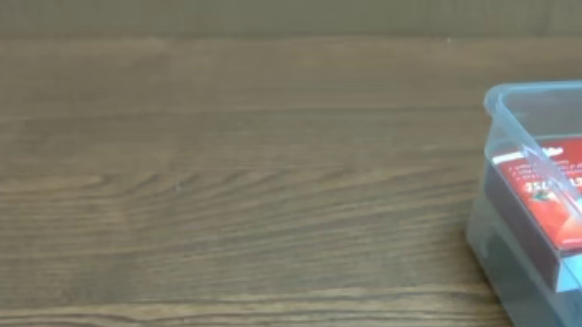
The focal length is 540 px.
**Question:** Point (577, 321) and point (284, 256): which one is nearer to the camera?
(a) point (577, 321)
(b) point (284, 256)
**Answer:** a

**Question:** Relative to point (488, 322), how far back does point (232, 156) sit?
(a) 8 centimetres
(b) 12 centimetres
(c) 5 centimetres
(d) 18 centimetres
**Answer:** b

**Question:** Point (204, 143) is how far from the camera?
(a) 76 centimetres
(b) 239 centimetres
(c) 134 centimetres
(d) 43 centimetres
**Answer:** d

